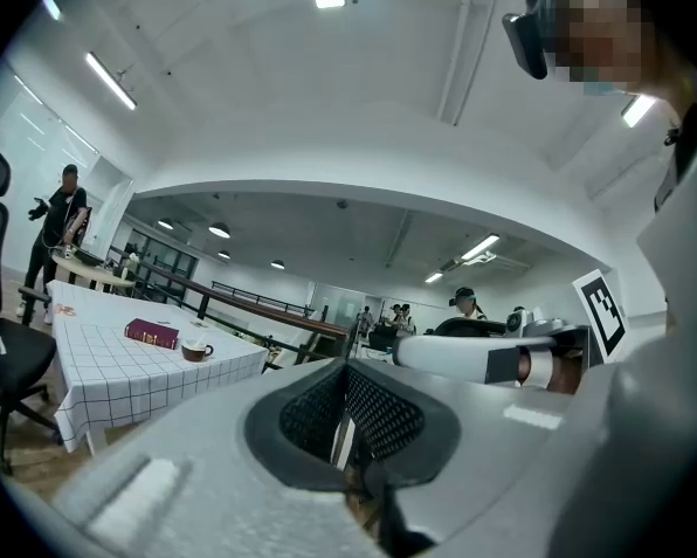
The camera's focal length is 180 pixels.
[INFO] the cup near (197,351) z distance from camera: 51.6 centimeters
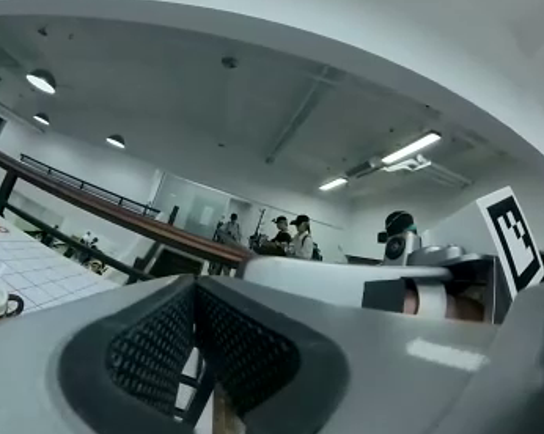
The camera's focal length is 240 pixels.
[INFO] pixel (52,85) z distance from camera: 208.0 centimeters
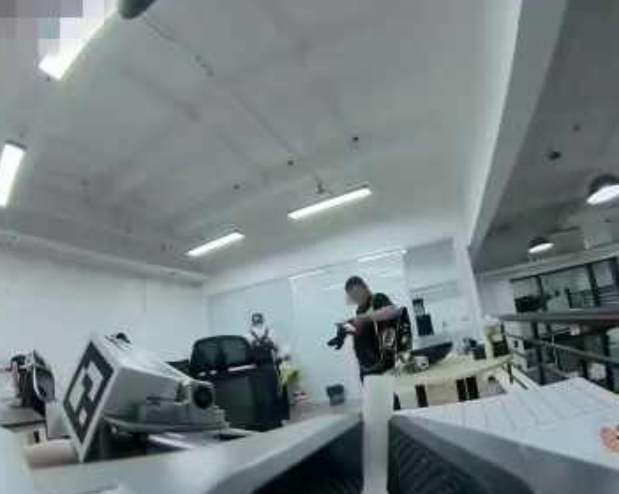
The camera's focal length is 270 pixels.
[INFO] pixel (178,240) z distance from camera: 564.3 centimeters
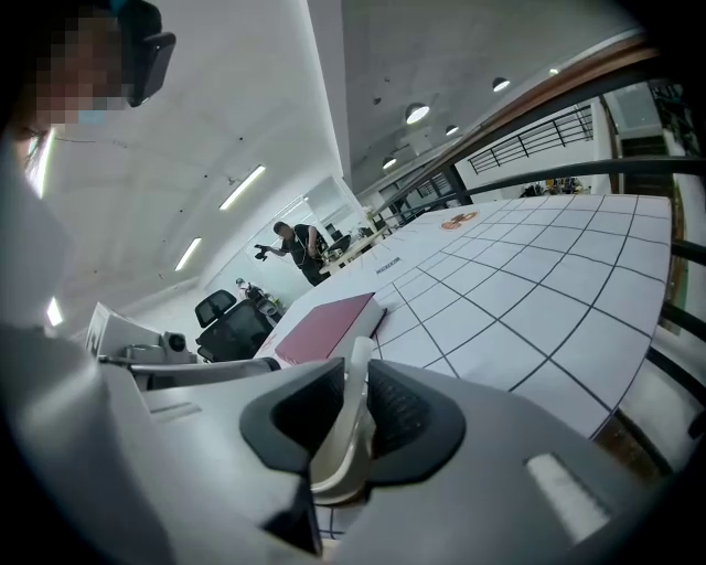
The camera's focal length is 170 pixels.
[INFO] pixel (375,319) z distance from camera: 27.0 centimeters
